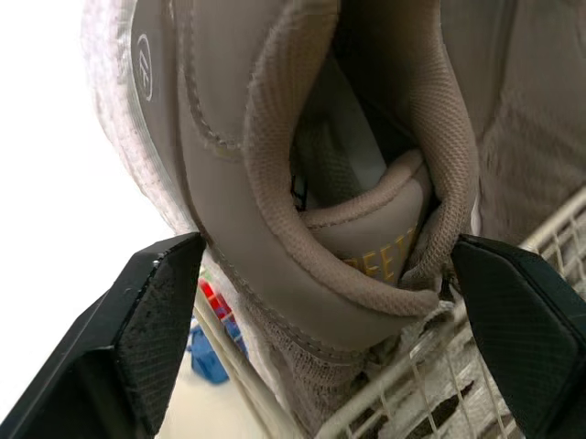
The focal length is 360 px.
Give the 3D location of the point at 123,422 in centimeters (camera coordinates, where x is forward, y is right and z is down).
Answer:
(6.4, -3.0, 3.6)

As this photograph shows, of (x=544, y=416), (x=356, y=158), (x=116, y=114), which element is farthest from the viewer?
(x=116, y=114)

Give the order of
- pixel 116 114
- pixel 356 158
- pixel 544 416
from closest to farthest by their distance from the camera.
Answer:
pixel 544 416 < pixel 356 158 < pixel 116 114

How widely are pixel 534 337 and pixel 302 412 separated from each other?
73 mm

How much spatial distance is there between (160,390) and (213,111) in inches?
2.24

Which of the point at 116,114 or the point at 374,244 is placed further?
the point at 116,114

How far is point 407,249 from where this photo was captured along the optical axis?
89 millimetres

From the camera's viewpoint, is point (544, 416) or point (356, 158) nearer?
point (544, 416)

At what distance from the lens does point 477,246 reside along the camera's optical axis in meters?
0.083

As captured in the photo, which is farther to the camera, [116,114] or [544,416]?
[116,114]

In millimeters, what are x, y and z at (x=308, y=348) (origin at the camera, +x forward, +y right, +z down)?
(89, 4, 32)

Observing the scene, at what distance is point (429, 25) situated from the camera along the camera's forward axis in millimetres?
79

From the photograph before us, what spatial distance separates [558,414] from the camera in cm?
6.3

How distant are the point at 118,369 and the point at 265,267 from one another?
0.033 metres

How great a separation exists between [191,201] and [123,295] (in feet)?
0.116

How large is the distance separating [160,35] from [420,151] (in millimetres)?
67

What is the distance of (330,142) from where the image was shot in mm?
91

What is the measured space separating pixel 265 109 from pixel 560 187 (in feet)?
0.462

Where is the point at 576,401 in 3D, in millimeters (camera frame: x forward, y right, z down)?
(61, 49, 31)

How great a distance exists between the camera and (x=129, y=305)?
0.064 metres

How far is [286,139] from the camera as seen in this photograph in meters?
0.065

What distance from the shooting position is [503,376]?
77 millimetres

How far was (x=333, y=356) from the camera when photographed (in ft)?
0.291
